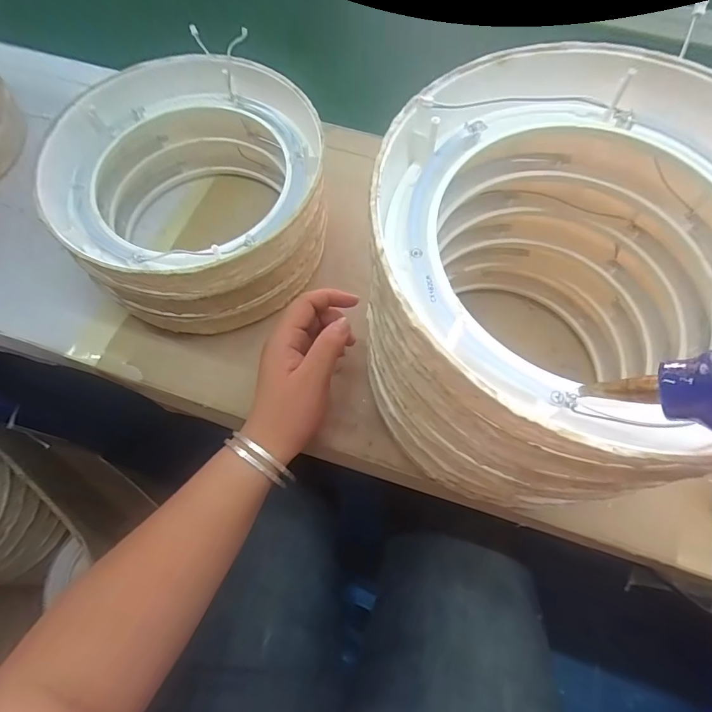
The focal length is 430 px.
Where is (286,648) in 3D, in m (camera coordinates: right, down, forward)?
(-0.059, 0.249, 0.367)

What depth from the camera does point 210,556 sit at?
27.8 cm

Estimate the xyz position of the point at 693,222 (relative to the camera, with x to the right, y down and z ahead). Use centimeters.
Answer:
(19.5, -7.7, 25.0)

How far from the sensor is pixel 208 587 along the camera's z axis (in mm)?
283

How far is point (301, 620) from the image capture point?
1.244ft

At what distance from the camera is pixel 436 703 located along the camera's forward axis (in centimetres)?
36.1

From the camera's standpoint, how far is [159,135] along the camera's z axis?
382 mm

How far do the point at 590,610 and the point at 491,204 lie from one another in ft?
3.22

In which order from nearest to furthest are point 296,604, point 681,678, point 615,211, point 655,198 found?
point 655,198 → point 615,211 → point 296,604 → point 681,678

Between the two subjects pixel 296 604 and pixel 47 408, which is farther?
pixel 47 408

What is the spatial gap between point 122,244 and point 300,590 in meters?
0.32

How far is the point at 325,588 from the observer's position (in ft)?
1.34

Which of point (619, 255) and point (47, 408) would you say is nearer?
point (619, 255)

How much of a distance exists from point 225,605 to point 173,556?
0.12 m

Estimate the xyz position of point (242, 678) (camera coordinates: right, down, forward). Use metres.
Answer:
(-0.091, 0.257, 0.344)

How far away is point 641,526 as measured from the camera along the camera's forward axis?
1.017 ft

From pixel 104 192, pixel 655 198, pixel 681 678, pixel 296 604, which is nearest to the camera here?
pixel 655 198

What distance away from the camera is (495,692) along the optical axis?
14.00 inches

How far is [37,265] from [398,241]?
52.0 cm

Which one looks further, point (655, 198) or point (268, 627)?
point (268, 627)

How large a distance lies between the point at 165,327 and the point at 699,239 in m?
0.37

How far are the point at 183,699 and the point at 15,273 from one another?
1.559 ft

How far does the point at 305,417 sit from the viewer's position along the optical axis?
0.28 metres
